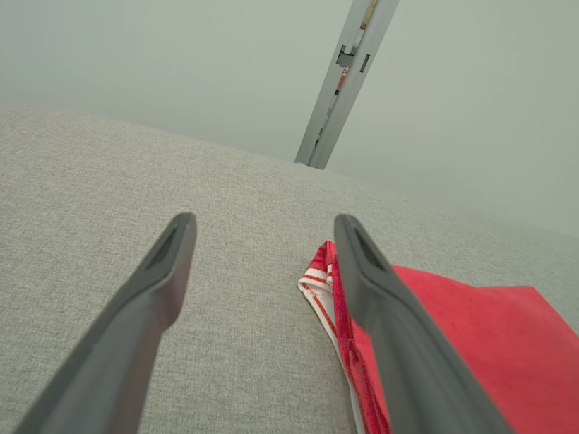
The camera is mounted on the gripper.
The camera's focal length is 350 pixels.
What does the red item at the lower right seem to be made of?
It seems to be made of fabric.
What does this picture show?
Two grey gripper fingers reach over a grey surface toward a folded red cloth with a striped red and white edge, with a pale wall and a metal rail behind.
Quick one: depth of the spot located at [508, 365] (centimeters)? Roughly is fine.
23
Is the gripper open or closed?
It is open.
